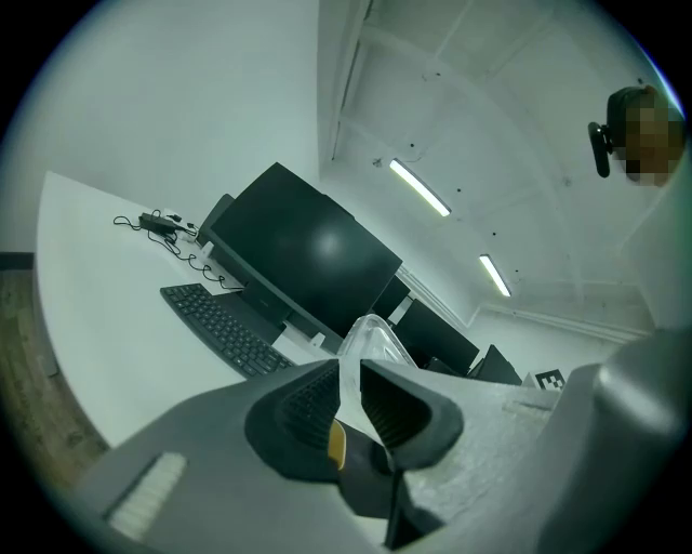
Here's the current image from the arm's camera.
> How far does the camera sit from point (397,242) (feet)?
10.2 feet.
> Distance of point (481,248) from the lens (feet)?
8.2 feet.
> How long would a straight line from point (495,252) to point (456,246) be (feet)?
2.5 feet.
> Work out how far point (456,246) is from the camera's viewpoint. In feet, please.
9.5 feet.
